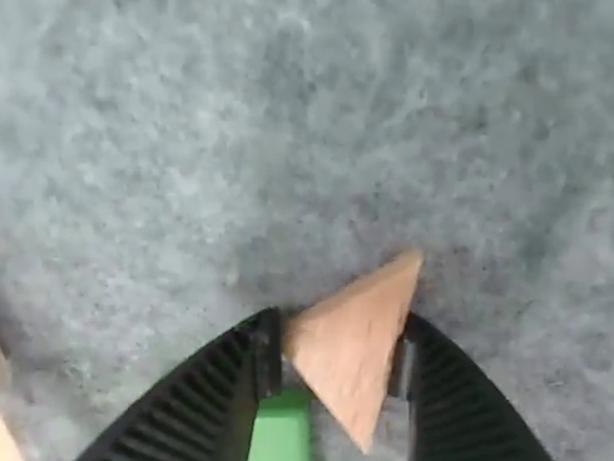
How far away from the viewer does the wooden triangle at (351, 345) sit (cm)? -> I'd say 11.0 cm.
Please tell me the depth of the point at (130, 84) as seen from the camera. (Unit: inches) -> Looks like 3.9 in.
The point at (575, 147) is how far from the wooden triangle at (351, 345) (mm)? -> About 54 mm.
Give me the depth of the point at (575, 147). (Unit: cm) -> I'd estimate 9.9 cm.
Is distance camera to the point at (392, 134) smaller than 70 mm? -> Nope
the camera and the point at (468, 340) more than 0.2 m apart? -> Nope
